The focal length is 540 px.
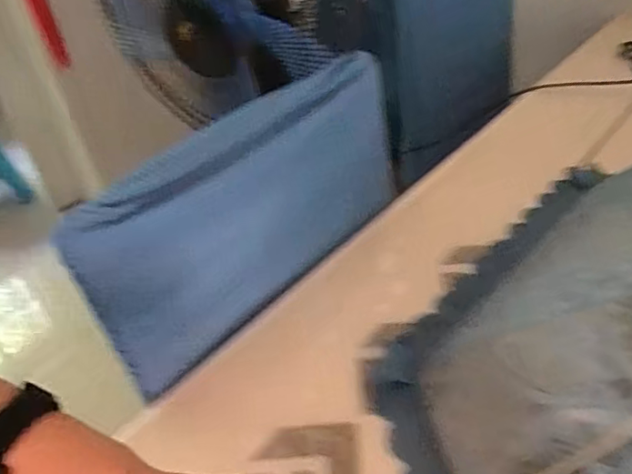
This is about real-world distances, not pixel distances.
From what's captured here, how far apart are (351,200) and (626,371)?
0.37 metres

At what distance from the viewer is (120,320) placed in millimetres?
505

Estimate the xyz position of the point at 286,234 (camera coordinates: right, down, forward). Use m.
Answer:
(-0.031, -0.006, 0.621)

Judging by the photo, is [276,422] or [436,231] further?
[436,231]

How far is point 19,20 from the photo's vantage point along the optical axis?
1.35m

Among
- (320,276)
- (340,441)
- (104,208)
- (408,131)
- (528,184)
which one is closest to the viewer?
(104,208)

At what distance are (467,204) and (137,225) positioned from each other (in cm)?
42.7

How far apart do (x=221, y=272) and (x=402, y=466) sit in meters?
0.25

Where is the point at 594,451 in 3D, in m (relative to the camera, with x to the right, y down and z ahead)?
(0.193, 0.147, 0.376)

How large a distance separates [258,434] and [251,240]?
0.618 ft

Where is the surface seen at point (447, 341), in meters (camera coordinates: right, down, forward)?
(0.131, 0.100, 0.535)

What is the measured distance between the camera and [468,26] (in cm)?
99.8

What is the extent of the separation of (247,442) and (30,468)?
0.23m

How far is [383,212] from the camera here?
71.0 cm

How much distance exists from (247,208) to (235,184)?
0.04m

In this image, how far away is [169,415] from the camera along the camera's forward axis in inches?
21.31

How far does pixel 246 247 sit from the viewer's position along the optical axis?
58.6 centimetres

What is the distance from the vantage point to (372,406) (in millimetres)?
534

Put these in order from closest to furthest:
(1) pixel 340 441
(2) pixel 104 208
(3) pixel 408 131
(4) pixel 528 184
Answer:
(2) pixel 104 208 → (1) pixel 340 441 → (4) pixel 528 184 → (3) pixel 408 131

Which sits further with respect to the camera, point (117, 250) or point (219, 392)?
point (219, 392)

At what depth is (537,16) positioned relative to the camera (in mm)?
1053

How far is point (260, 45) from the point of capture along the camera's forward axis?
29.71 inches

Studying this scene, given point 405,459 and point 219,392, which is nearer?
point 405,459
